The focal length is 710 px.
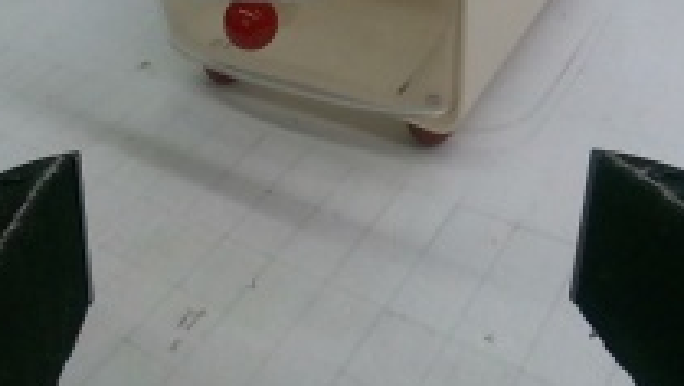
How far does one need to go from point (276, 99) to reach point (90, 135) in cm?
7.6

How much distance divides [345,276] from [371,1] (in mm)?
82

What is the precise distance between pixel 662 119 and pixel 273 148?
13.6cm

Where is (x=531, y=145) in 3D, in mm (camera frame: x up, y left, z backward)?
(17, -64, -254)

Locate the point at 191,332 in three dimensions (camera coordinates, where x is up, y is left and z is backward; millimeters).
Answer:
(-40, 44, -203)

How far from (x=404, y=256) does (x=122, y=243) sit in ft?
0.301

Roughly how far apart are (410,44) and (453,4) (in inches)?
0.78

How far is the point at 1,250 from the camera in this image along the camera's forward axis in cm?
7.4

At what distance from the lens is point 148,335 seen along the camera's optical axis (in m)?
0.203

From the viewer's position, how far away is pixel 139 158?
0.263 m

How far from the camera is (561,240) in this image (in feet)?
0.728

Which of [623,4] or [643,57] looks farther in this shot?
[623,4]

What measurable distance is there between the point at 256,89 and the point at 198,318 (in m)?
0.116

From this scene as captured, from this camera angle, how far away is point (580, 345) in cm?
19.5

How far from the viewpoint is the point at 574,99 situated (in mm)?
271

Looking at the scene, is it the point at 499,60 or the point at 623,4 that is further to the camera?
the point at 623,4

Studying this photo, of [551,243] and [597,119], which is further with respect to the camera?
[597,119]

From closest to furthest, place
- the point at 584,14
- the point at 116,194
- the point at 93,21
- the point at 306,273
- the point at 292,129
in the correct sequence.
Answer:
the point at 306,273 < the point at 116,194 < the point at 292,129 < the point at 584,14 < the point at 93,21

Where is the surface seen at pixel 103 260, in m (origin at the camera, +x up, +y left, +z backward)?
(-0.022, 0.078, -0.226)

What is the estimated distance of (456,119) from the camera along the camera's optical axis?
0.765 feet

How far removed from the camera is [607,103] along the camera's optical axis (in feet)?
0.881

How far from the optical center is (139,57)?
12.43 inches

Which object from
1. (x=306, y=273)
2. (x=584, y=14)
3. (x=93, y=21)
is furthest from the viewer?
(x=93, y=21)
